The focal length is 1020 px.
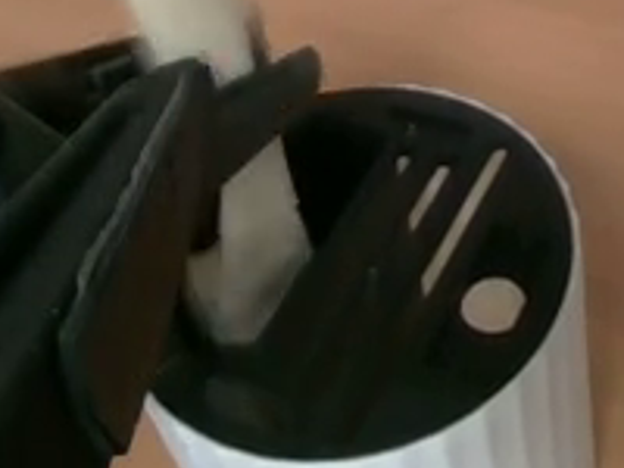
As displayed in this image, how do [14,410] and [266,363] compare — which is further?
[266,363]

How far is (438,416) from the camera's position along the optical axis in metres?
0.314

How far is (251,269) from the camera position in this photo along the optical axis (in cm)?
34.3

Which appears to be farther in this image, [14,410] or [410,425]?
[410,425]

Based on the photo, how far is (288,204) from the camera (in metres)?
0.352

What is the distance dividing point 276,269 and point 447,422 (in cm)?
7.8

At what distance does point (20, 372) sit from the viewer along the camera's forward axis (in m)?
0.087

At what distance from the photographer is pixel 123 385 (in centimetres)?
10.1

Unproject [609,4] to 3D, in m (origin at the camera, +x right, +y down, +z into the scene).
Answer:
(0.206, -0.158, 0.679)

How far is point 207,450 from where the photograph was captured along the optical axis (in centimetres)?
33.0

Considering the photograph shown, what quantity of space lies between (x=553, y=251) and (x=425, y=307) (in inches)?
1.82

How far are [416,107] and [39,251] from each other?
294 mm

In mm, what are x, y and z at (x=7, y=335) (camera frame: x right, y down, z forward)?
(-23, 8, 90)

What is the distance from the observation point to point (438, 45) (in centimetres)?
68.9

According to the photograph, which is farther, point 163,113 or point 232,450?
point 232,450

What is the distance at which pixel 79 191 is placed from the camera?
0.104 meters

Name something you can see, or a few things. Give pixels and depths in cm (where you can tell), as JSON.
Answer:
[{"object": "holder", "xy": [391, 410], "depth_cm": 31.7}, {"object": "cream handle", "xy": [198, 4]}]

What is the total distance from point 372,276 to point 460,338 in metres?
0.038
